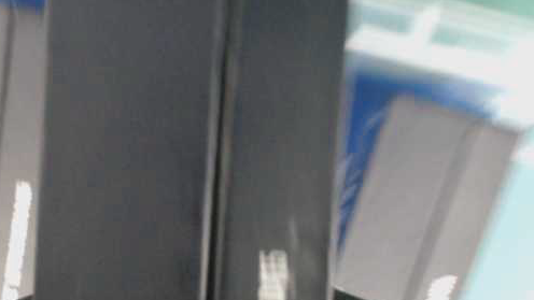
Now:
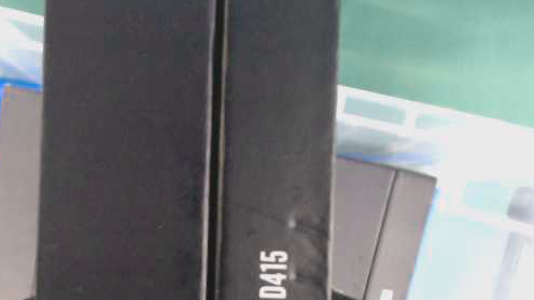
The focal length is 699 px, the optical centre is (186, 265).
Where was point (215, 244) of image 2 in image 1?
moved
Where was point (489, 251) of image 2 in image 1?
out of view
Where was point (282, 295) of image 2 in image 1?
moved
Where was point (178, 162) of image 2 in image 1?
moved
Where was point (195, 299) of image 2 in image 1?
moved
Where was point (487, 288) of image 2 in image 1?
out of view
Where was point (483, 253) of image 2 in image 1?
out of view
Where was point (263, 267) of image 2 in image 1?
moved
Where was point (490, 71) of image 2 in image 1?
out of view
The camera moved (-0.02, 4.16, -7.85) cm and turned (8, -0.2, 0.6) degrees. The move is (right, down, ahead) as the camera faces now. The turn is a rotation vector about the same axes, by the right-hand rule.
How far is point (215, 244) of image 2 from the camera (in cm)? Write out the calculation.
Same point in image 1: it moved, so can't triangulate
Depth ≈ 12.0 cm
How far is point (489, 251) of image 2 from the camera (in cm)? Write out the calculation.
Same point in image 1: out of view, so can't triangulate
Depth ≈ 46.0 cm
